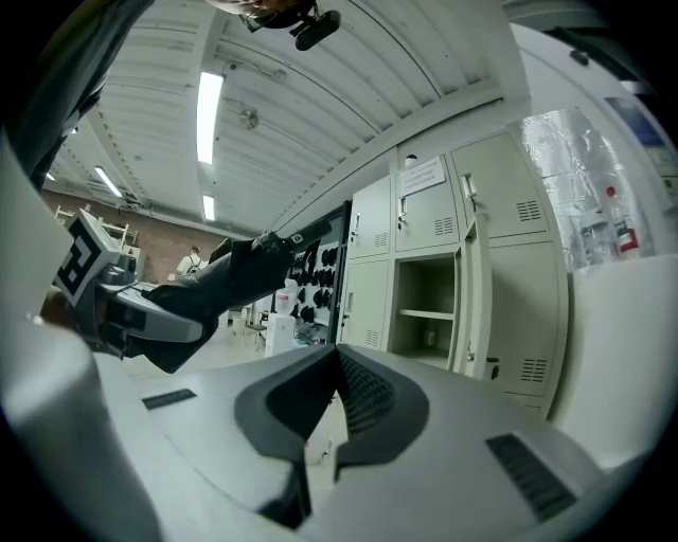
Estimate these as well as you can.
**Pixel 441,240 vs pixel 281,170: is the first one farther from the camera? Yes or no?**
No.

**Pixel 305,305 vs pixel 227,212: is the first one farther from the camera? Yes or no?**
No.

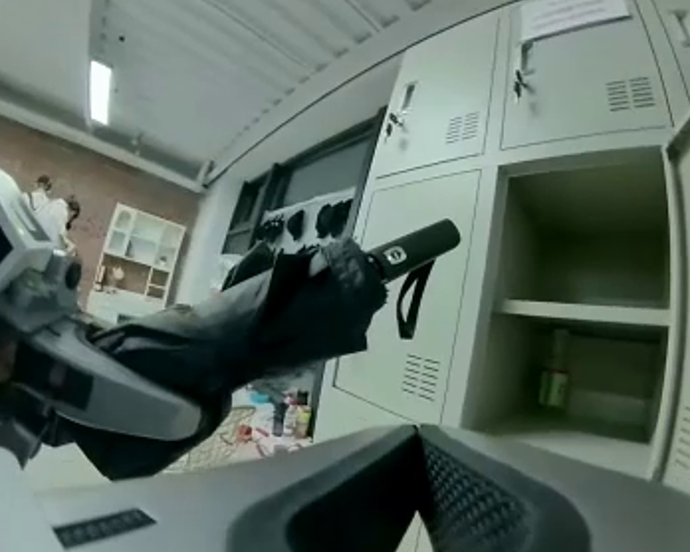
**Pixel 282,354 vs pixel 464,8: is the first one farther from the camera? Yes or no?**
No.

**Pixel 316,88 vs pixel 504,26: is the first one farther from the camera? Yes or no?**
Yes.

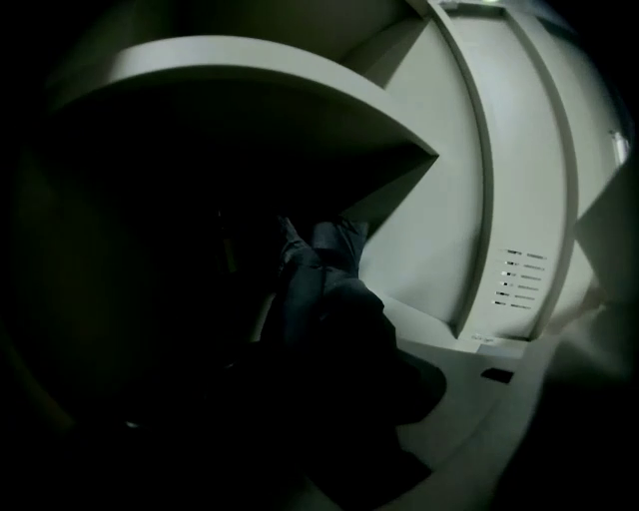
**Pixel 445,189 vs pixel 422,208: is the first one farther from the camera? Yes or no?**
No.

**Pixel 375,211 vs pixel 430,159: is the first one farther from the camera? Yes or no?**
Yes.

